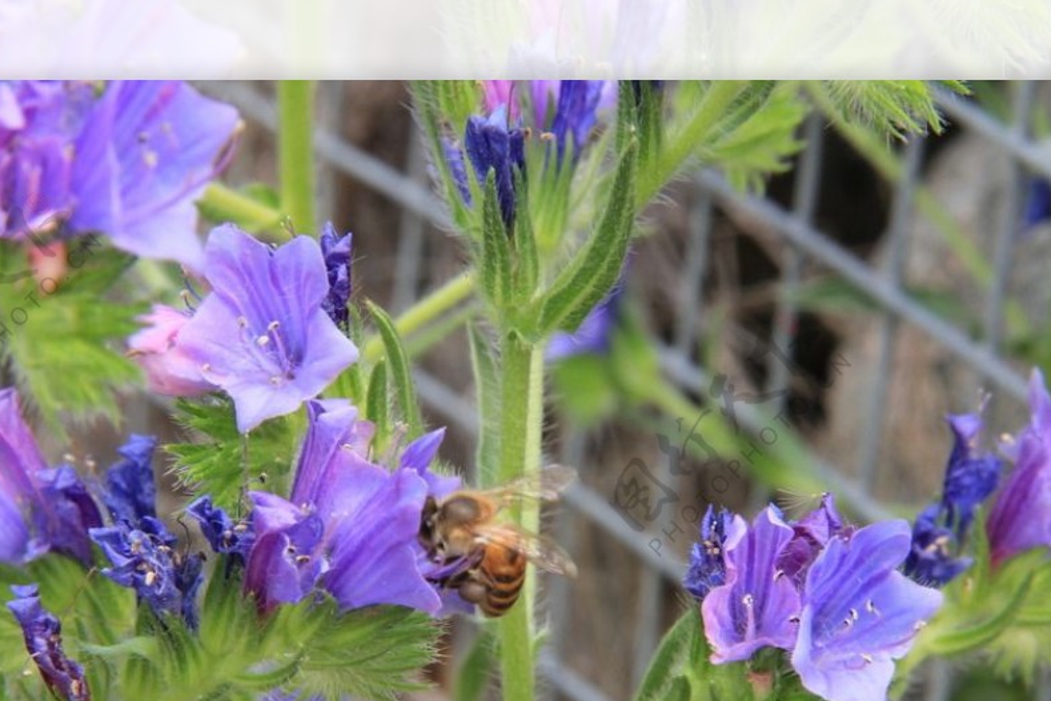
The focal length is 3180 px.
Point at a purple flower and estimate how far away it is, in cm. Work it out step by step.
Pixel: (811, 599)
Opposite edges: (693, 551), (910, 640)
Size in the image = sqrt((910 - 693)^2 + (640 - 551)^2) = 235 px
True size: about 3.0 cm
Depth = focal length * true size / size in the image = 3180 * 3.0 / 235 = 40.6 cm
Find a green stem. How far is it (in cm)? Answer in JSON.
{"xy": [521, 672], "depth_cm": 43.7}
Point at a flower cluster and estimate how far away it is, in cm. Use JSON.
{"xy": [37, 155], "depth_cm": 44.1}
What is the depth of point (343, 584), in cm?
41.0
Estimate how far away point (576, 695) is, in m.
0.634
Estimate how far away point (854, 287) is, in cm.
58.6
